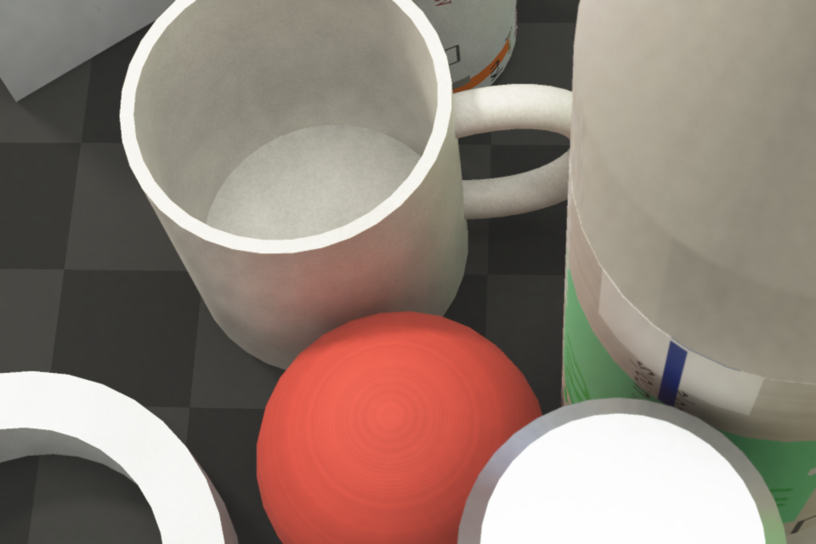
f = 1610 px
1. how far is it the ball near <386, 431> to the mug near <319, 161>
Tell me briefly.
distance from the ball near <386, 431> to the mug near <319, 161> is roughly 12 cm
2. How far from the surface at <187, 240> is the surface at <438, 403>? Tell me briefly.
The distance from the surface at <438, 403> to the surface at <187, 240> is 6 cm.
3. distance from camera to the ball near <386, 431>? Tell me briefly.
The ball near <386, 431> has a depth from the camera of 33 cm.
4. Checking: how far is the mug near <319, 161> from my camera right now? Tell me briefly.
From the viewpoint of this photo, the mug near <319, 161> is 43 cm away.
